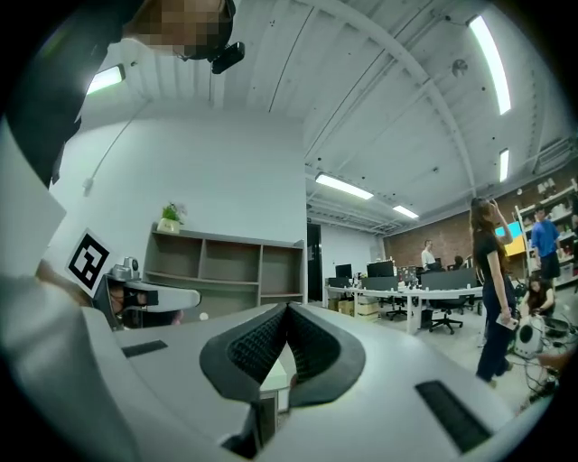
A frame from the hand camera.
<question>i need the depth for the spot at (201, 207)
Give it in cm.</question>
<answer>It's roughly 79.1cm from the lens.</answer>
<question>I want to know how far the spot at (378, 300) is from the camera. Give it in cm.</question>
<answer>It's about 276.2cm away.</answer>
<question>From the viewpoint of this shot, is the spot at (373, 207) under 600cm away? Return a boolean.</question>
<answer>true</answer>
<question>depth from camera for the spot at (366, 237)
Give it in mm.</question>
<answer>About 4740mm.</answer>
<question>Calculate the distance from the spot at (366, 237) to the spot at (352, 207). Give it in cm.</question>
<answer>My estimate is 190.4cm.</answer>
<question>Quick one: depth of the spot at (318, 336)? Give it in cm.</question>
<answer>The depth is 6.5cm.</answer>
